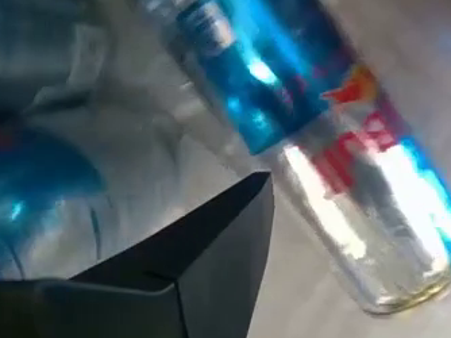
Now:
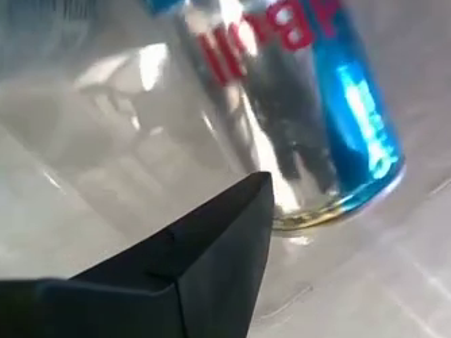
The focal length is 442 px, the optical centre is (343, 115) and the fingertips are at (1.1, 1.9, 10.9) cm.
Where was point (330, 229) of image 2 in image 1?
[422, 310]
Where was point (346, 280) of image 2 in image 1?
out of view
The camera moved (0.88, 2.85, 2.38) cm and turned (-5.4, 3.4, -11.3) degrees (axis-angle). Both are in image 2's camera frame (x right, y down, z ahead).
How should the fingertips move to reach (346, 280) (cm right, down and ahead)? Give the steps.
Match in image 1: out of view, so can't triangulate
Estimated depth ≈ 19.0 cm
Right of the camera = (x - centre x) · depth / focal length = (346 - 343) · 19.0 / 442 = 0.1 cm
Down from the camera = (y - centre y) · depth / focal length = (280 - 115) · 19.0 / 442 = 7.1 cm
From the fingertips = (right, down, depth) - fingertips = (0.1, 7.1, 19.0) - (1.1, 1.9, 10.9) = (-1.0, 5.2, 8.1) cm
Would the fingertips close on that exact spot? no
